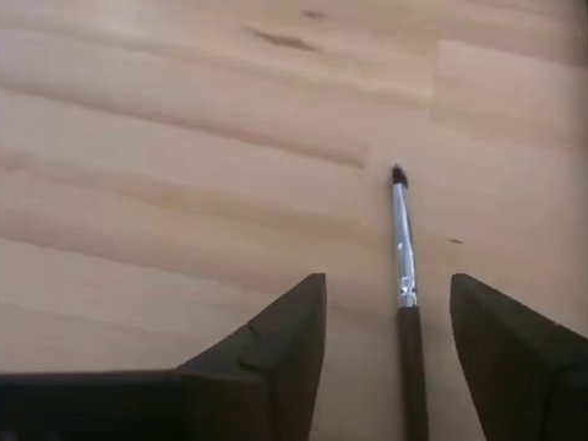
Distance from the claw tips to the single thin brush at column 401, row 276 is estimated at 0.9 inches.
